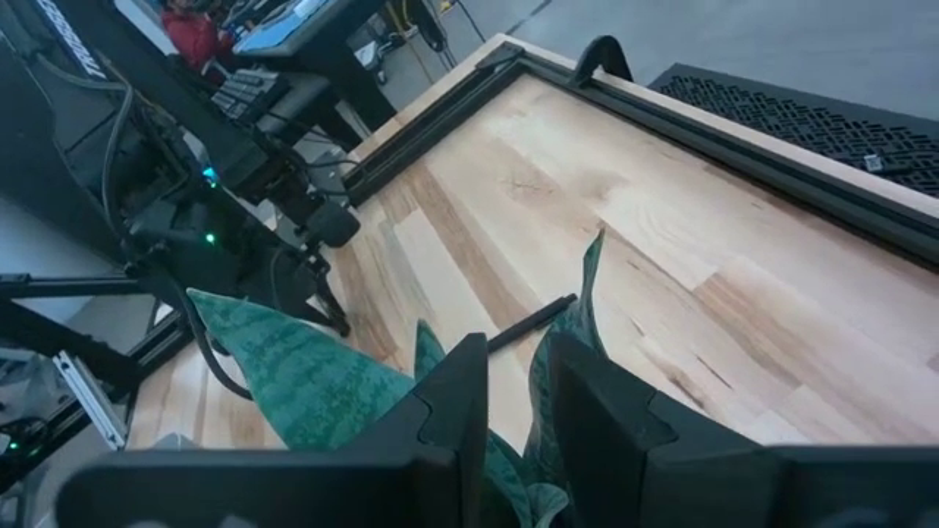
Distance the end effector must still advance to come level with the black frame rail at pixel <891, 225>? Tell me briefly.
The black frame rail at pixel <891, 225> is 7.1 inches ahead.
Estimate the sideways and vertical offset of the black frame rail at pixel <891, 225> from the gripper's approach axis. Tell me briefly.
Move 9.5 inches to the right and 0.8 inches down.
